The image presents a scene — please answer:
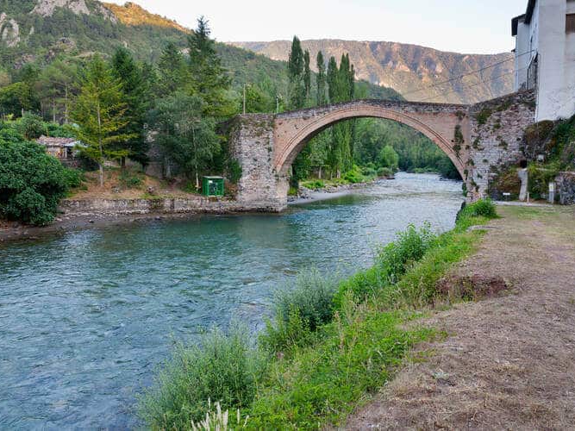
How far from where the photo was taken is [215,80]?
29928mm

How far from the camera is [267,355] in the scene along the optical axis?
504 centimetres

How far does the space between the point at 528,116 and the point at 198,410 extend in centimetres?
2031

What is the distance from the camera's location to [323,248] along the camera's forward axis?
50.8ft

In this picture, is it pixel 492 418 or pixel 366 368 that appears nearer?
pixel 492 418

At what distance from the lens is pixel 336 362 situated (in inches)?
162

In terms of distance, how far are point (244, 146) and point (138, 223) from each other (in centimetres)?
896

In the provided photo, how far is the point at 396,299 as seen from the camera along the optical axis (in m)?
6.00

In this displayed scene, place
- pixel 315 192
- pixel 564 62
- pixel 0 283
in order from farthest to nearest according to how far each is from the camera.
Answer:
pixel 315 192 → pixel 564 62 → pixel 0 283

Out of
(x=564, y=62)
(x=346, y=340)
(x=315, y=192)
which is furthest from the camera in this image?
(x=315, y=192)

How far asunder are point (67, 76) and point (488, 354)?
64.4m

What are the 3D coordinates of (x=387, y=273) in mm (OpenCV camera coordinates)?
(1858, 1084, 7679)

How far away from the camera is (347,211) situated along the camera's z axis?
2557 cm

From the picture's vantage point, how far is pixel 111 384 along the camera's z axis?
598 centimetres

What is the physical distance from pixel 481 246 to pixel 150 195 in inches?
817

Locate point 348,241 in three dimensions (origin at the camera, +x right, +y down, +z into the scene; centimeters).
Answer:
(245, 106, 1652)

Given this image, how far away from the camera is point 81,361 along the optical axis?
671 cm

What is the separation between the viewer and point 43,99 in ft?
157

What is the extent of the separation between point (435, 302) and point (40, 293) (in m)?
9.46

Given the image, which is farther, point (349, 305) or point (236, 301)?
point (236, 301)

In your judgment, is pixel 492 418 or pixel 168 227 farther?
pixel 168 227

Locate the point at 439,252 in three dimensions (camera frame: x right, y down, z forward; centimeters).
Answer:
(271, 67, 740)

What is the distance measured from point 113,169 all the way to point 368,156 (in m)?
49.3
